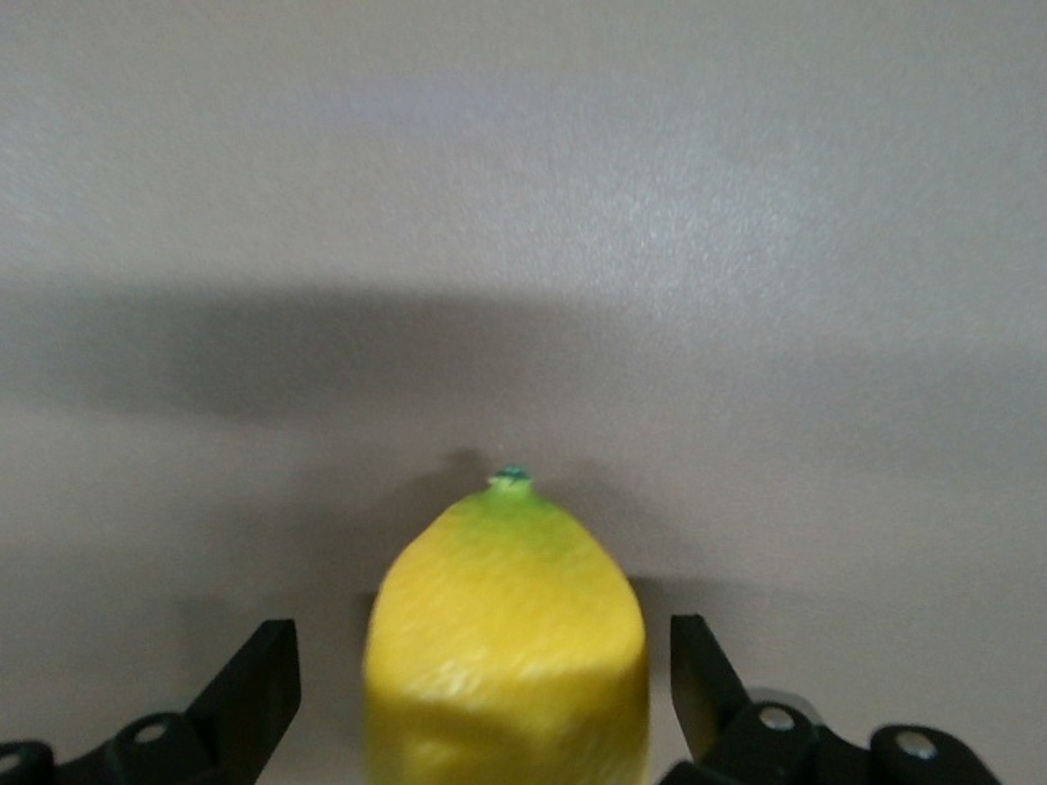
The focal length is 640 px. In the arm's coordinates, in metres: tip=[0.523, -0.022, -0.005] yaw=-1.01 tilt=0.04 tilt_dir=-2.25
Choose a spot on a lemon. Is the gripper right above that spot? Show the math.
Lemon: at (506, 653)
Where the gripper would land: (485, 625)
Error right in the picture: about 0.006 m
Error up in the picture: about 0.023 m, after correcting for the viewing angle (in raw pixels, the point is below the landing spot)
Picture right, in the arm's axes = (cos(yaw), sin(yaw)) = (cos(-1.01), sin(-1.01)) = (0.532, -0.847)
Picture up, in the arm's axes = (-sin(yaw), cos(yaw)) = (0.847, 0.532)
Move = error right * picture right + error up * picture up = 0.006 * (0.532, -0.847) + 0.023 * (0.847, 0.532) = (0.023, 0.007) m
Goal = tip + move = (0.523, -0.022) + (0.023, 0.007) = (0.546, -0.015) m
Distance to move = sqrt(0.023^2 + 0.007^2) = 0.024 m
Lined up (within 0.02 m)? 0.024 >= 0.02, so no
